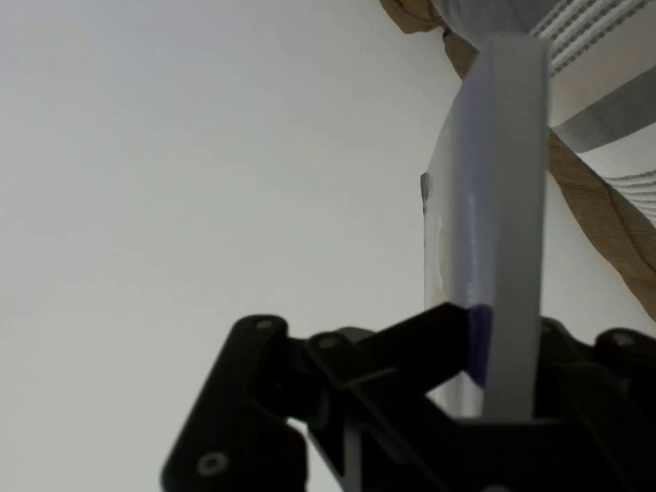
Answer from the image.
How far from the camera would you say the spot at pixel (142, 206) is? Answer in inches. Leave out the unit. 26.0
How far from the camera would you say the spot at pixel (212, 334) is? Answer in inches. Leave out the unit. 27.3
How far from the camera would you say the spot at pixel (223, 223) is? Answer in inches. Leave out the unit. 26.5
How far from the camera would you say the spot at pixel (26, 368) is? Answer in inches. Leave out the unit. 27.3
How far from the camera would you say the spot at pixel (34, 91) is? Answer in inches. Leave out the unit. 24.8
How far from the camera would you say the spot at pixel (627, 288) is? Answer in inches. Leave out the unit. 27.0
